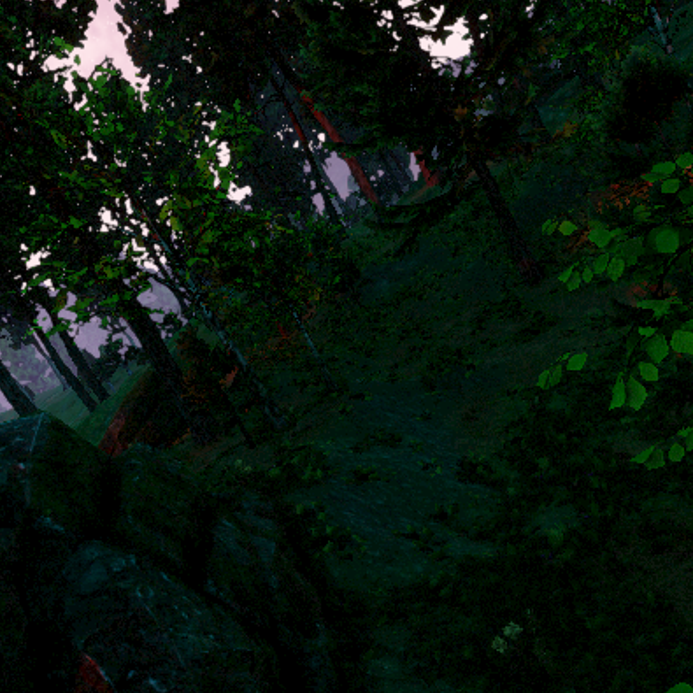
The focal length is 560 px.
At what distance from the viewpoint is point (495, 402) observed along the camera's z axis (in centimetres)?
1641

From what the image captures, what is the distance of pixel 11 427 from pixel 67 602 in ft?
9.61

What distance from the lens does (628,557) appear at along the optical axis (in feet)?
25.3

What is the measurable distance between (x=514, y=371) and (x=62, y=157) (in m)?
14.9

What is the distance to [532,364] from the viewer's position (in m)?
17.1

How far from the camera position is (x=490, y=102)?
15.7 metres

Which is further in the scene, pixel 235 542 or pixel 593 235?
pixel 235 542

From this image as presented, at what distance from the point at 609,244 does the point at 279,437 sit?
12.5m

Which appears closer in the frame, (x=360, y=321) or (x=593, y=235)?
(x=593, y=235)

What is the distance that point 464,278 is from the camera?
26335 mm

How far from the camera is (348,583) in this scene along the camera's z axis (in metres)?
8.37

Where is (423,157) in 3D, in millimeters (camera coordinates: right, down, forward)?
(3134, -7764, 23605)

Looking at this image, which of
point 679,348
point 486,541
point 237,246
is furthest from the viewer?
point 237,246

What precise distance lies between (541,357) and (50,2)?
34660mm

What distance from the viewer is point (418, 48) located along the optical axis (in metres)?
19.8

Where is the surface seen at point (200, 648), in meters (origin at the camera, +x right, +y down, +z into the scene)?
(-1.37, 2.82, 5.09)

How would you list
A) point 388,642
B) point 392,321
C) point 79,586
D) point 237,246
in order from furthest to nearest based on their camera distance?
point 392,321 → point 237,246 → point 388,642 → point 79,586

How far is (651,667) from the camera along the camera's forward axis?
591 cm

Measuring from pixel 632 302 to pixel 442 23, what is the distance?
425 inches

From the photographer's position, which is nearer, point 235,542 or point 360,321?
point 235,542

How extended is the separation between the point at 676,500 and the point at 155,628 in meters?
7.54

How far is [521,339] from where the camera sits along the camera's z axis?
19117 millimetres

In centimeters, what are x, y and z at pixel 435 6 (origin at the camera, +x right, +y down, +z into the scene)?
(291, -1119, 1907)
